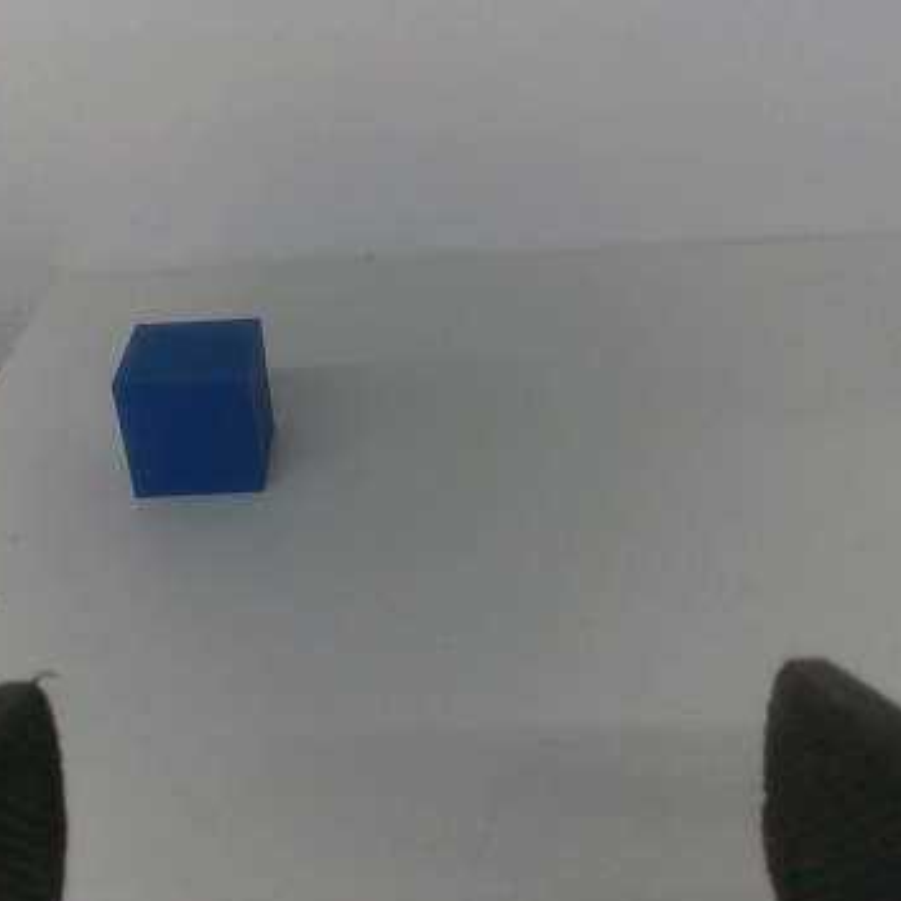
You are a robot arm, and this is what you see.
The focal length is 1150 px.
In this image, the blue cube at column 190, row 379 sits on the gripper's left.
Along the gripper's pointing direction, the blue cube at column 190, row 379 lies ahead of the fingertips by 11in.
